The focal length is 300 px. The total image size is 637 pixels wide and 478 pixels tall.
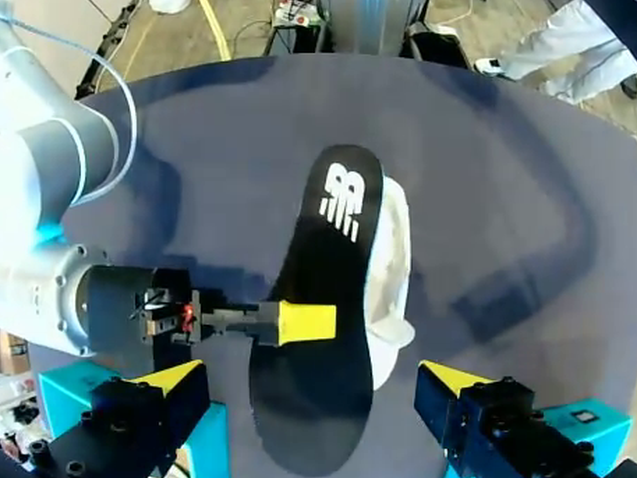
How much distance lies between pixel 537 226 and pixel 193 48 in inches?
74.73

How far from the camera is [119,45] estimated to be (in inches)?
59.31

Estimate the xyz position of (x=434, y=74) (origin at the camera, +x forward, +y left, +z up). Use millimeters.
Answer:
(457, -214, 307)

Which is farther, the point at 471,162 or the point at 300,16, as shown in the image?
the point at 300,16

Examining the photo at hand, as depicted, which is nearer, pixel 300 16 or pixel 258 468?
pixel 258 468

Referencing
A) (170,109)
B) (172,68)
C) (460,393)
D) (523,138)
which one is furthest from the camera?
(172,68)

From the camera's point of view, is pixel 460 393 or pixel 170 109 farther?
pixel 170 109

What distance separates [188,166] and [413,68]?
1.459 ft

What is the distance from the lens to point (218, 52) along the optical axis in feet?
4.528

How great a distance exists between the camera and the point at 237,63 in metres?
0.495

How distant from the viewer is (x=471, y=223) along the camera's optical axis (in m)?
0.424

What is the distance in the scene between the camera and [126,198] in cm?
48.5

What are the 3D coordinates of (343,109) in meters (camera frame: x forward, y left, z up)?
(0.463, -0.043, 0.219)

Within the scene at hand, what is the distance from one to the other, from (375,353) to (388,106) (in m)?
0.388

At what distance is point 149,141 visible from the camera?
493 mm

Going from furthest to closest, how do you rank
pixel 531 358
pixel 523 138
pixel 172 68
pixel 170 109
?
pixel 172 68 → pixel 170 109 → pixel 523 138 → pixel 531 358

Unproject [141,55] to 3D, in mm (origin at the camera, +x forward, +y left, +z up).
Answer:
(1452, 1189, 1279)

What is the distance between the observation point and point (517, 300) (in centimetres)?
40.3

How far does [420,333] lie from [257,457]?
1.177 feet

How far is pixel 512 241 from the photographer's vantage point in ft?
1.360

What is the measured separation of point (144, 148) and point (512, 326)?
2.457 feet

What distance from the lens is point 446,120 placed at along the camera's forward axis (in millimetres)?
445

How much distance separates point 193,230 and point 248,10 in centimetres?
173.8
